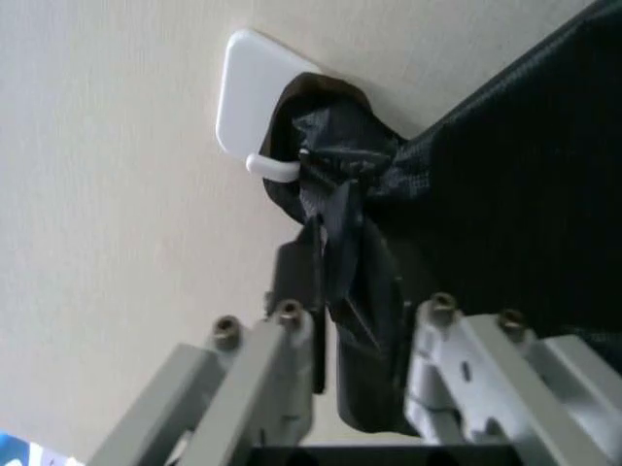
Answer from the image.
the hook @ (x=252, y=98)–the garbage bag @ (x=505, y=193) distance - 11 cm
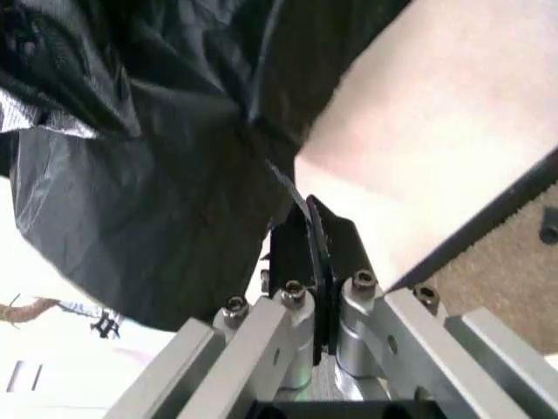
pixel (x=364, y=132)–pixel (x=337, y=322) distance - 30 cm
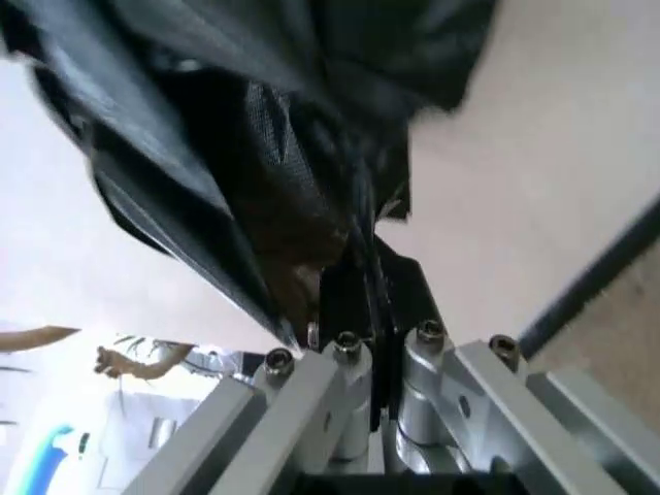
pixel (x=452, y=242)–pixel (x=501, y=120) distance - 16 cm
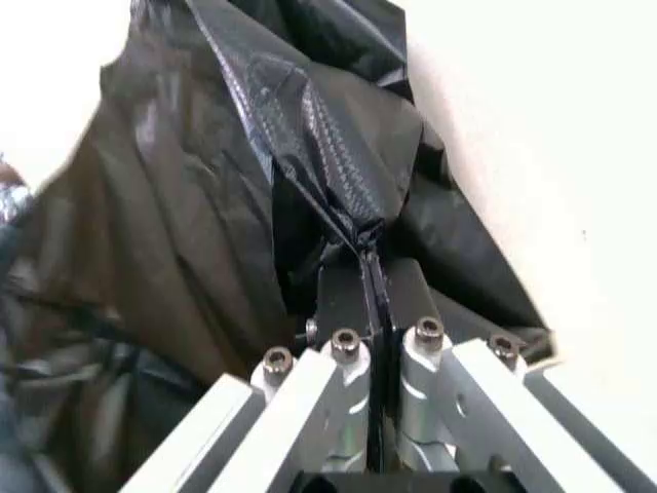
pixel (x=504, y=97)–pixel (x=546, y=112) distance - 4 cm
